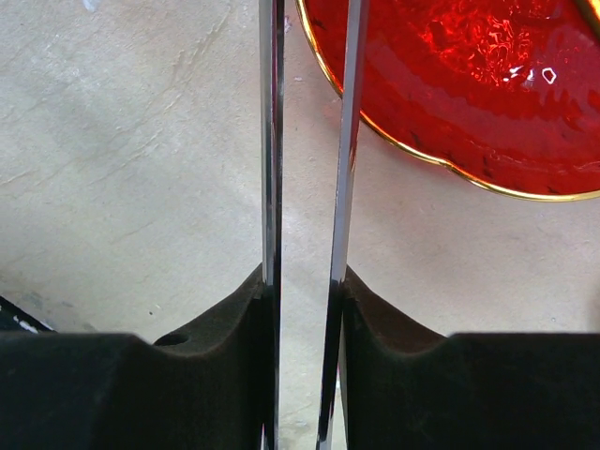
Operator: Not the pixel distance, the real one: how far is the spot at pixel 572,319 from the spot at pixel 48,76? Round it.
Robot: 32 cm
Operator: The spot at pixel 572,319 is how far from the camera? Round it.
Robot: 22 cm
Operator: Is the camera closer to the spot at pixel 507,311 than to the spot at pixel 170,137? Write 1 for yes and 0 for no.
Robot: 0
